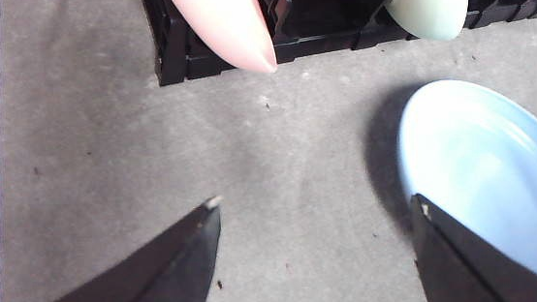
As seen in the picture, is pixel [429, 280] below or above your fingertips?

Pixel [429, 280] appears below the fingertips in the picture.

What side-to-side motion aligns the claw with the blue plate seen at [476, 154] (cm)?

13.6 cm right or so.

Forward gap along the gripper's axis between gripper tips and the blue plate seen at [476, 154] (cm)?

23.5 cm more.

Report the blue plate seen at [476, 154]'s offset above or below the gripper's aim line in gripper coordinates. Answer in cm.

Move 10.2 cm down.

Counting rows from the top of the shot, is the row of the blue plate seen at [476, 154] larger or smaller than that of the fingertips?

The row number is smaller for the blue plate seen at [476, 154].

